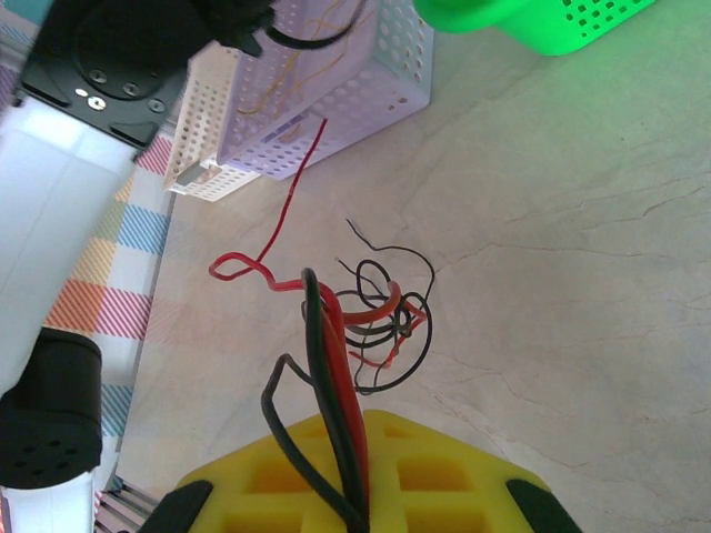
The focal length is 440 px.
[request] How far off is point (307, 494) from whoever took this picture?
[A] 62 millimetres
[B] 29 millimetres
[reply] [A] 62 millimetres
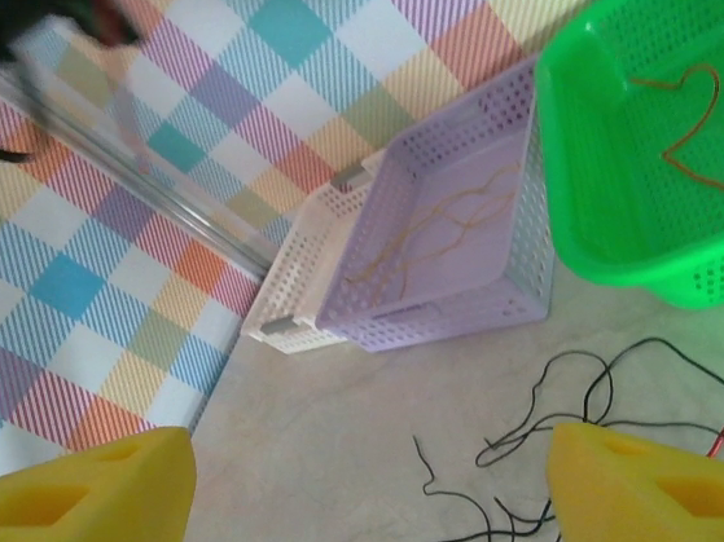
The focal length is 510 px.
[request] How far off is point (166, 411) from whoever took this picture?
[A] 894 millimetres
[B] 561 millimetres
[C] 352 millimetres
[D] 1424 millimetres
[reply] [A] 894 millimetres
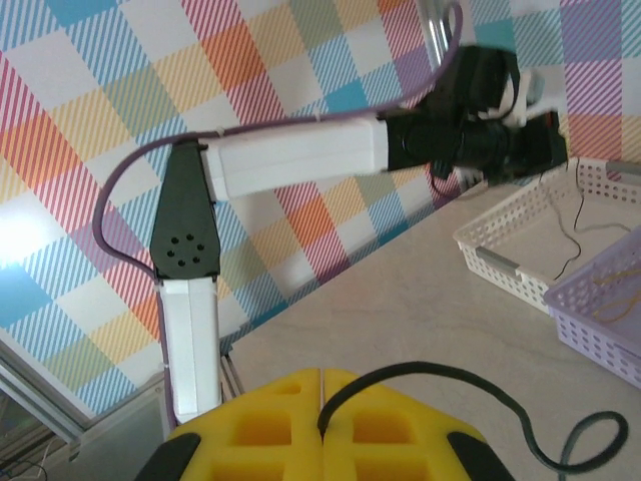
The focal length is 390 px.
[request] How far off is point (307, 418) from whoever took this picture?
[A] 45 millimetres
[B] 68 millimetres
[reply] [B] 68 millimetres
